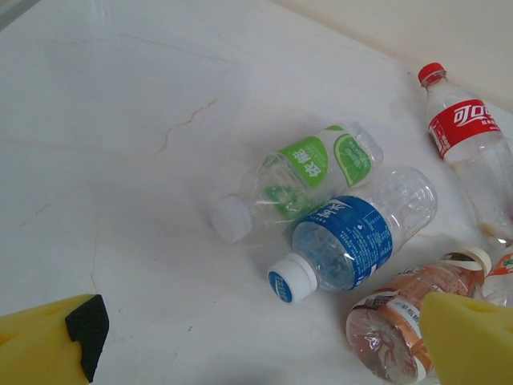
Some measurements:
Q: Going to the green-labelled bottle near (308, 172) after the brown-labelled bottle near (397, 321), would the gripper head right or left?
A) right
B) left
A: B
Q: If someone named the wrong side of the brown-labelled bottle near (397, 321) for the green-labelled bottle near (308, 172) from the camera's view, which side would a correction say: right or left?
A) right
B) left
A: B
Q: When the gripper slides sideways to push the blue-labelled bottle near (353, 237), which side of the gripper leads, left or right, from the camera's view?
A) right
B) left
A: A
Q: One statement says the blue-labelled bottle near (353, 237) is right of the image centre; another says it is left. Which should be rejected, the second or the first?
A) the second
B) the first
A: A
